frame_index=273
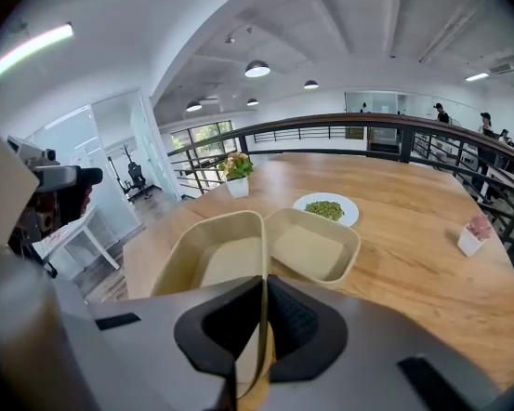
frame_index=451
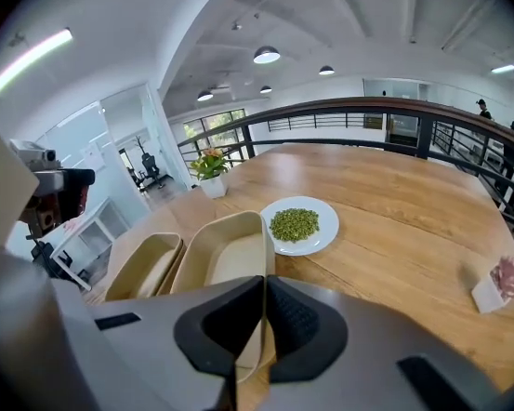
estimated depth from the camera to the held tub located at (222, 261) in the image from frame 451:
18.1 cm
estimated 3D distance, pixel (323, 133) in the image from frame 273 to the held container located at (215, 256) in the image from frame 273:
642.7 cm
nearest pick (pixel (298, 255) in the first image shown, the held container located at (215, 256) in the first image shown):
the held container located at (215, 256) in the first image shown
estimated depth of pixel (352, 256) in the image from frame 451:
17.4 cm
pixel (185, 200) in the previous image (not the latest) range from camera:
279.2 cm
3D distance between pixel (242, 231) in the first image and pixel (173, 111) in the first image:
558.7 cm
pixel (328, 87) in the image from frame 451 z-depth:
401.5 cm
